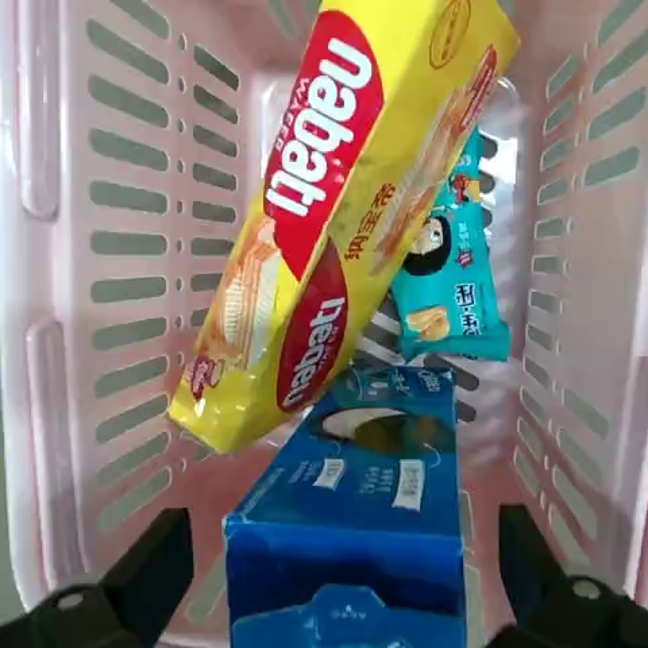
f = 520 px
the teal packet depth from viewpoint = 25.0 centimeters
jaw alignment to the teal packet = right 4.4 centimeters / up 6.6 centimeters
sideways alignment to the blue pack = right 0.2 centimeters
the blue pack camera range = 12.8 centimeters
